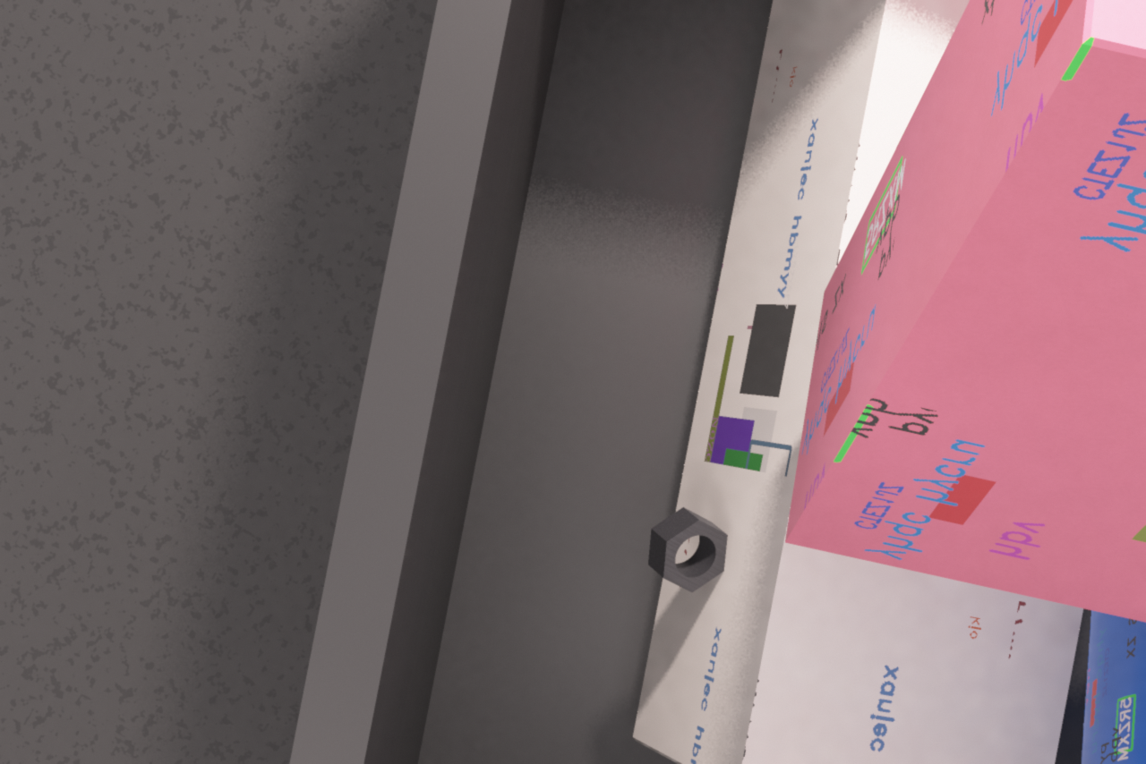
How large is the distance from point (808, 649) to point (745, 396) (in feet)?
0.221

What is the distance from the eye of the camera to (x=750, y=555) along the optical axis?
0.538 metres

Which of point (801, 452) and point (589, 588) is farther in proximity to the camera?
point (589, 588)

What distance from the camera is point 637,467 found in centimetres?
61.4

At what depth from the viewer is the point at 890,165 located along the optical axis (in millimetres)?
436

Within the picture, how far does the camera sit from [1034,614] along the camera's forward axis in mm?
542

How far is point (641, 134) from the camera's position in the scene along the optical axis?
617mm

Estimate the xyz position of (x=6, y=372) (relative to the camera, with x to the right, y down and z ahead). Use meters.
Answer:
(-0.150, -0.002, 0.621)

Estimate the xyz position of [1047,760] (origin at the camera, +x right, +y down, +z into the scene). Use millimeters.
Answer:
(110, 88, 544)

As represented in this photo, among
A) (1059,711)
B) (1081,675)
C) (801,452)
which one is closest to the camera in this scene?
(801,452)

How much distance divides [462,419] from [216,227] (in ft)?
0.399

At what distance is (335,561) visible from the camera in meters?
0.448

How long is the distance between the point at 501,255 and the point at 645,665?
0.122 meters

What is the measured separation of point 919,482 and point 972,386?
4.2 cm

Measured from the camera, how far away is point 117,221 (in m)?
0.622

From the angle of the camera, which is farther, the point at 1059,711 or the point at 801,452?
the point at 1059,711

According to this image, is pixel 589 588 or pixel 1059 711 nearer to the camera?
pixel 1059 711

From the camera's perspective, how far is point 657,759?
2.007 feet

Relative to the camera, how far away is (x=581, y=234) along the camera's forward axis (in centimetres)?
61.6

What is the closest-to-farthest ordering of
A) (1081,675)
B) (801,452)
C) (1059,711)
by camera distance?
(801,452) → (1059,711) → (1081,675)

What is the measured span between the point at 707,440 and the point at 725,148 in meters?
0.086

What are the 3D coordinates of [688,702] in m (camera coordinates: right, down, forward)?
(0.028, 0.076, 0.556)
